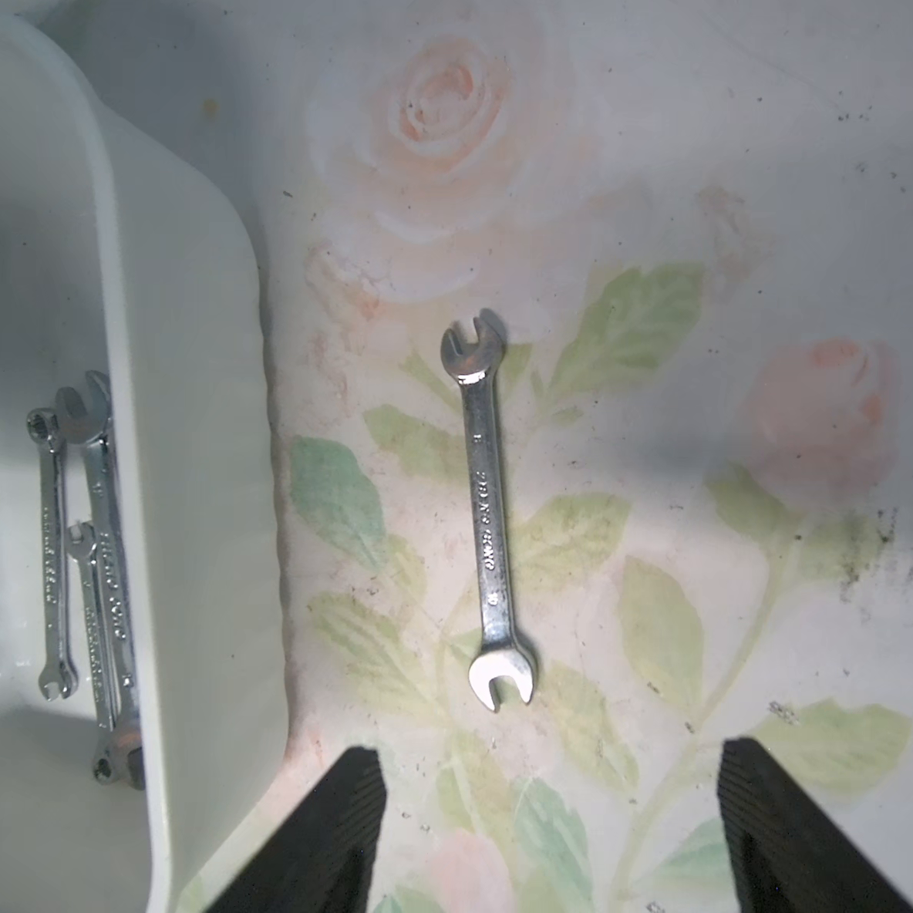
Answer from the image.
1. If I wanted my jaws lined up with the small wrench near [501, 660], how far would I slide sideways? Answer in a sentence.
Compared with the fingertips, the small wrench near [501, 660] sits off to the side by 1.1 cm left.
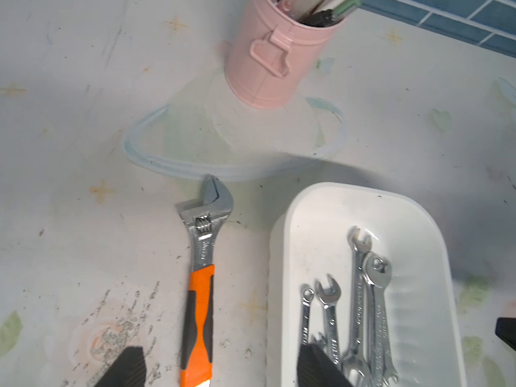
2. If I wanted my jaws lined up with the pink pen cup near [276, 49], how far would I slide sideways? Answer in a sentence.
Compared with the fingertips, the pink pen cup near [276, 49] sits off to the side by 5.1 cm right.
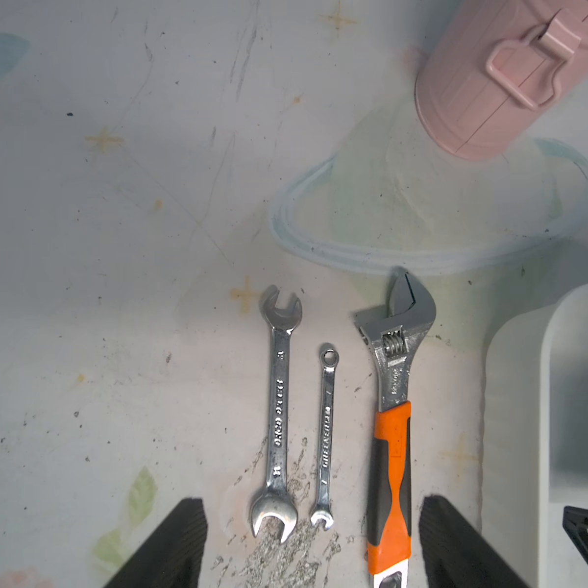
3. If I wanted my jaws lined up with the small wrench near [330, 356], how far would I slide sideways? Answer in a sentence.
Compared with the fingertips, the small wrench near [330, 356] sits off to the side by 1.1 cm right.
